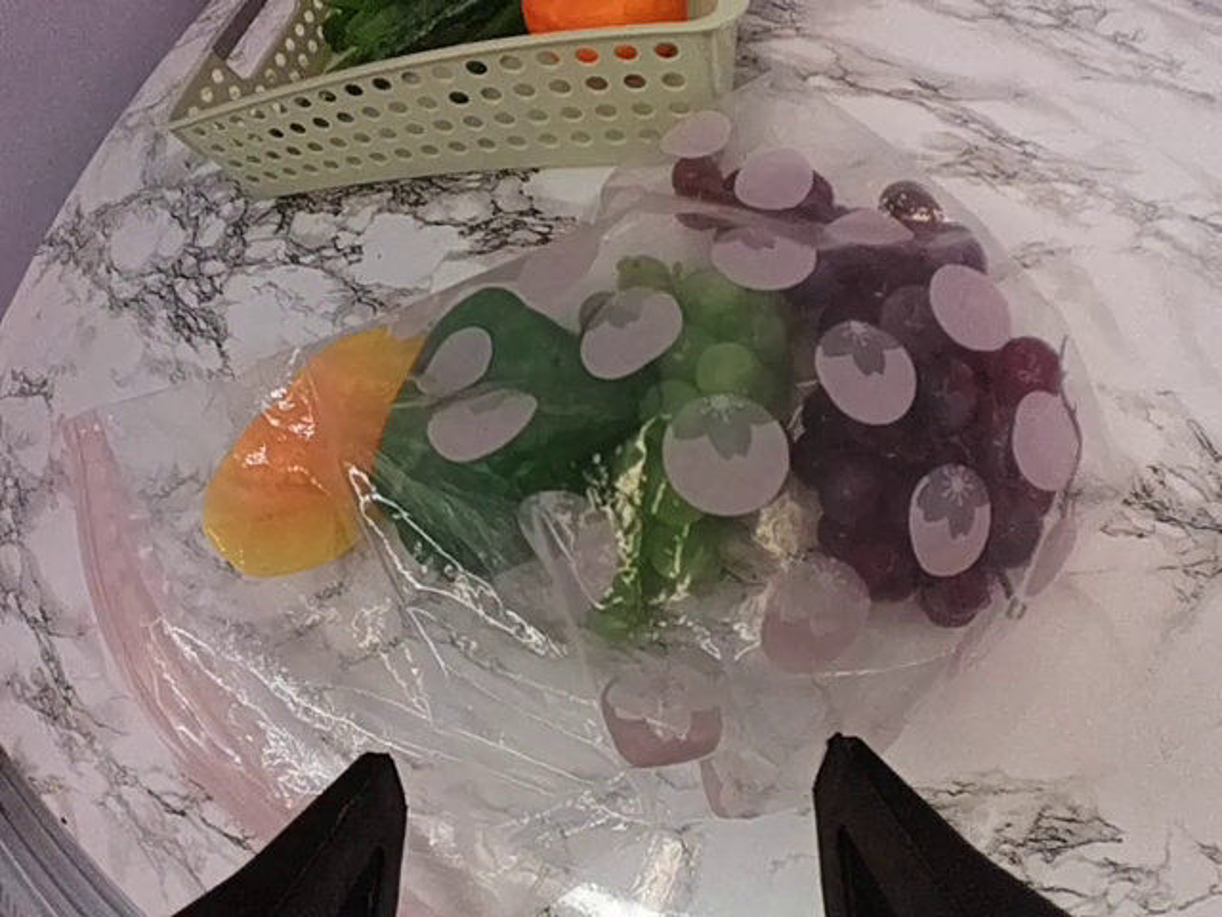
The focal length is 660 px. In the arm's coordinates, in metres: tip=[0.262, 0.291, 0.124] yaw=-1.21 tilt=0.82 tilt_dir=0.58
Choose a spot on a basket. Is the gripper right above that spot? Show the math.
Basket: pixel (592, 96)
Going straight down, the gripper lands at: (686, 725)
Offset right in the picture ≈ -0.017 m
Offset up in the picture ≈ 0.224 m
Picture right, in the arm's axes = (cos(yaw), sin(yaw)) = (cos(-1.21), sin(-1.21)) = (0.353, -0.936)
Picture up, in the arm's axes = (-sin(yaw), cos(yaw)) = (0.936, 0.353)
Move = offset right × picture right + offset up × picture up = -0.017 × (0.353, -0.936) + 0.224 × (0.936, 0.353) = (0.204, 0.095) m
Goal = tip + move = (0.262, 0.291) + (0.204, 0.095) = (0.466, 0.386) m
Length of the move = √(0.204² + 0.095²) = 0.225 m
Lined up (within 0.02 m)? 0.225 ≥ 0.02, so no
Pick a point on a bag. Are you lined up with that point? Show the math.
Bag: pixel (652, 511)
Going straight down, the gripper lands at: (686, 725)
Offset right in the picture ≈ 0.002 m
Offset up in the picture ≈ 0.053 m
Picture right, in the arm's axes = (cos(yaw), sin(yaw)) = (cos(-1.21), sin(-1.21)) = (0.353, -0.936)
Picture up, in the arm's axes = (-sin(yaw), cos(yaw)) = (0.936, 0.353)
Move = offset right × picture right + offset up × picture up = 0.002 × (0.353, -0.936) + 0.053 × (0.936, 0.353) = (0.050, 0.017) m
Goal = tip + move = (0.262, 0.291) + (0.050, 0.017) = (0.312, 0.308) m
Length of the move = √(0.050² + 0.017²) = 0.053 m
Lined up (within 0.02 m)? 0.053 ≥ 0.02, so no
